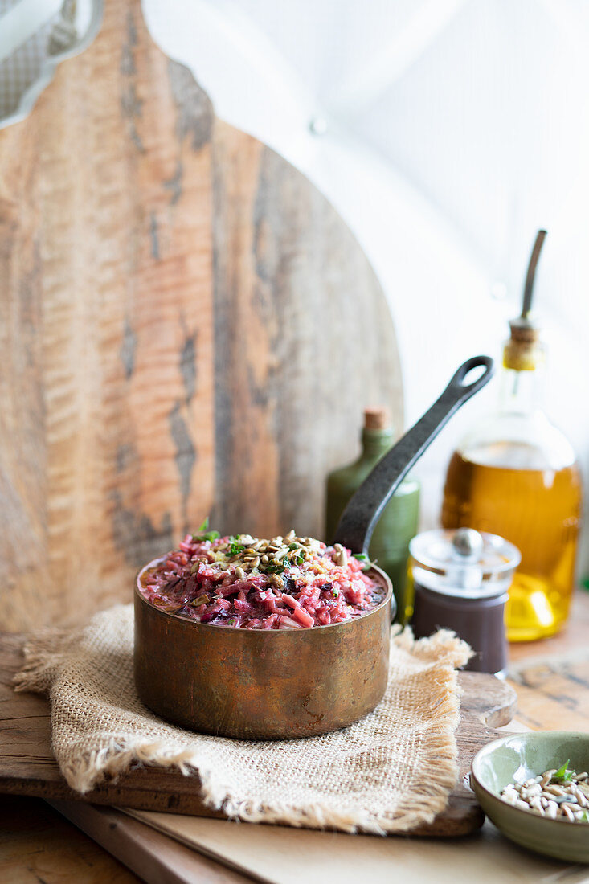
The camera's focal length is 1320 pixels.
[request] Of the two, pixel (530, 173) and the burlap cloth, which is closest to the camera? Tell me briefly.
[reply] The burlap cloth, I think.
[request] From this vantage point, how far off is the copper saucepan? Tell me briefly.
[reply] Maybe 0.682 meters.
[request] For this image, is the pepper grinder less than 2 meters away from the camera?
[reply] Yes.
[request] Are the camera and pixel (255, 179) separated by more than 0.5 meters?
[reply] Yes.
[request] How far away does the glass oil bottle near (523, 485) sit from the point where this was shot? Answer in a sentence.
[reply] Its depth is about 0.914 meters.
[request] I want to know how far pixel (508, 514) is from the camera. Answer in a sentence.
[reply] I'd say 0.920 meters.
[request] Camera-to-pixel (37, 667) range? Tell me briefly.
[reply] Approximately 0.769 meters.
